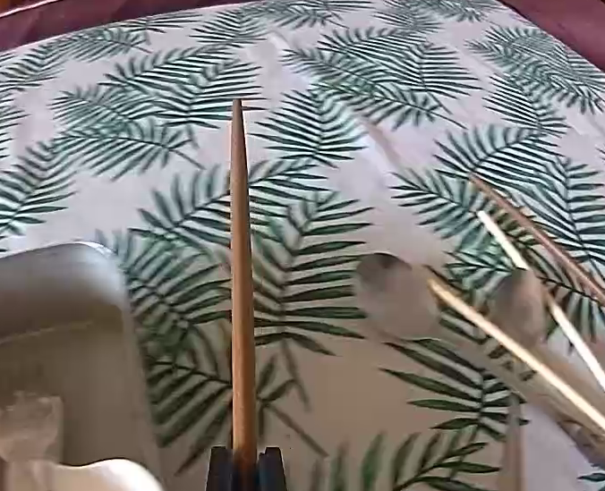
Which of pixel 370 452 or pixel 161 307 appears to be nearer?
pixel 370 452

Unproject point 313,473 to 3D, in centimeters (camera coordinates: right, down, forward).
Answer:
(0.6, 9.4, 21.4)

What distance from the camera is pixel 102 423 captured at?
0.727ft

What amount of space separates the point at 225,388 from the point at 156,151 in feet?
0.649

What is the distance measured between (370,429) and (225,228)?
0.146 metres

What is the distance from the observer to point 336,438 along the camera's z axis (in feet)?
0.740

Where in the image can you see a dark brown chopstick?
[239, 274]

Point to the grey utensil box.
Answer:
(105, 292)

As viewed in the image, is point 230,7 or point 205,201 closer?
point 205,201

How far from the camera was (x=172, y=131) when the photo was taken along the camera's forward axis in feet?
1.290

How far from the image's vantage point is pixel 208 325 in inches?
10.47

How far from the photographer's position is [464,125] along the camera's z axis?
41.9cm

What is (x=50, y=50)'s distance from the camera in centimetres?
51.3

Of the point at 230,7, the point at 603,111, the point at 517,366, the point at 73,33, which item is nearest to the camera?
the point at 517,366

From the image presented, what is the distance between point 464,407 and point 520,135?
26.2 centimetres

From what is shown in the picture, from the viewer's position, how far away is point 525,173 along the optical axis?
381 mm

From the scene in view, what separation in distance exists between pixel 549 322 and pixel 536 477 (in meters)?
0.094

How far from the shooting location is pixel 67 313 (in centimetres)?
24.8

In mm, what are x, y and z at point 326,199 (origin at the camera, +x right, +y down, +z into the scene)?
(15, -28, 341)
